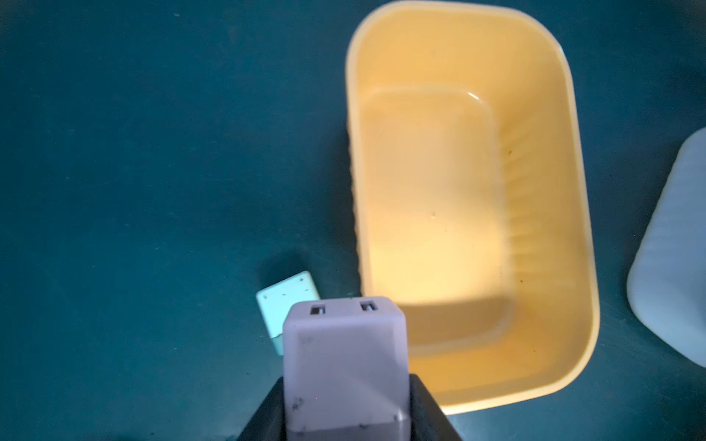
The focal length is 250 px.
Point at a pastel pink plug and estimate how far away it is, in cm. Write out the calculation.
Location: (344, 362)
Edge pixels: (283, 371), (408, 368)
Size in pixels = √((408 − 283)² + (371 − 368)²) = 125 px
Actual size ≈ 3.8 cm
Distance = focal length × actual size ÷ size in pixels = 250 × 3.8 ÷ 125 = 7.6 cm
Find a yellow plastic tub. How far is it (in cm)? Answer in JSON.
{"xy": [544, 228], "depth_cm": 19.0}
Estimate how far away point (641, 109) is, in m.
0.264
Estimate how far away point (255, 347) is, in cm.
19.3
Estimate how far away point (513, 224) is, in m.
0.215
